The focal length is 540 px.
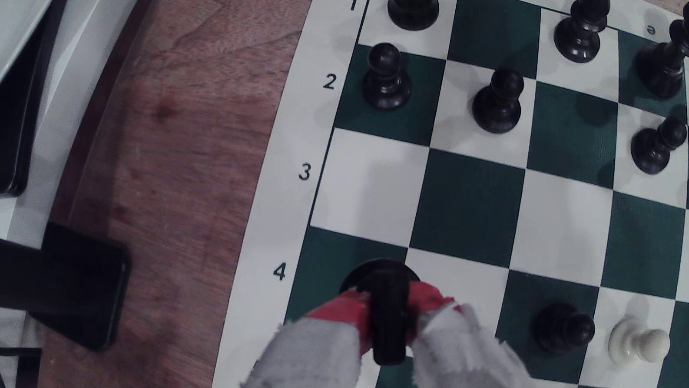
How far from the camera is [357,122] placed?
20.4 cm

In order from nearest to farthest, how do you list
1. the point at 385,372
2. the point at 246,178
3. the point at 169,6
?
the point at 385,372
the point at 246,178
the point at 169,6

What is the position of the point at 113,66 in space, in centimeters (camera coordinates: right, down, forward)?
(-13.4, -7.4, 27.6)

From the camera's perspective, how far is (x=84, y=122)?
0.896ft

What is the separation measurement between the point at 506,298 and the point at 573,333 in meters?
0.036

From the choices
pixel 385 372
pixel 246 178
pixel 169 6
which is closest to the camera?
pixel 385 372

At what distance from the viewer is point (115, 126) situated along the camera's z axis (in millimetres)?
220

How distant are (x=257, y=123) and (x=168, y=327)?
0.293 ft

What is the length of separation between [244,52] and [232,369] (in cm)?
13.0

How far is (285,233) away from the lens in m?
0.197

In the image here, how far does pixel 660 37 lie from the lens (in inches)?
7.76

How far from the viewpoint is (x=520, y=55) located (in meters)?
0.203

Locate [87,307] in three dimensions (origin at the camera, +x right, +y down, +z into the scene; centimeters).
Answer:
(-10.7, 4.7, 19.4)

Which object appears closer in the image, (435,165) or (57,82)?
(435,165)

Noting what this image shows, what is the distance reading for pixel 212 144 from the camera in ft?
0.691

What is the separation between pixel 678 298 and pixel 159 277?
20.9 centimetres

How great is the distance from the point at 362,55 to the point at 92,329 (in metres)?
0.159

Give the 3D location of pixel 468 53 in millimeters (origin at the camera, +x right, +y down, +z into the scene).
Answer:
(50, -57, 205)

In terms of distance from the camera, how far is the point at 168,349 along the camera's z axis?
0.634 ft

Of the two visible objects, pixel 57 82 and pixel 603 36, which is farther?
pixel 57 82

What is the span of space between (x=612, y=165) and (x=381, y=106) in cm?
9.5

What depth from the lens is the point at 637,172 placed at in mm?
185

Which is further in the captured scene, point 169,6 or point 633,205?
point 169,6
